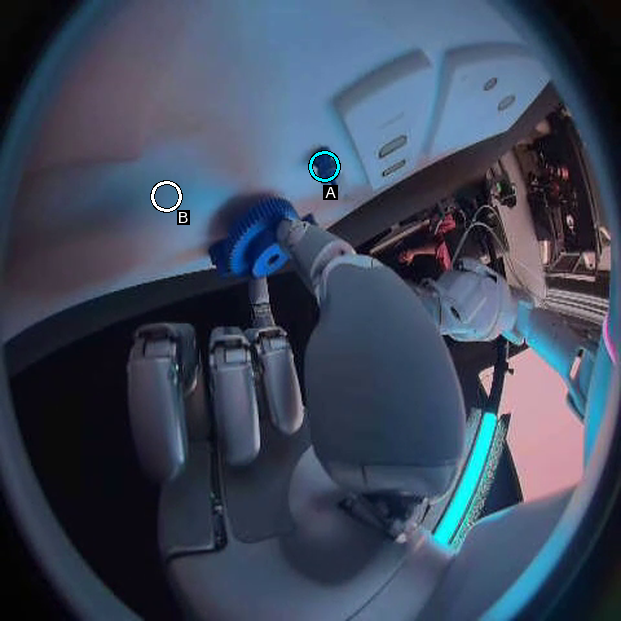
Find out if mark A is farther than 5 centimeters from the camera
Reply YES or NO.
YES
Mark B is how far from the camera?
6.0 centimeters
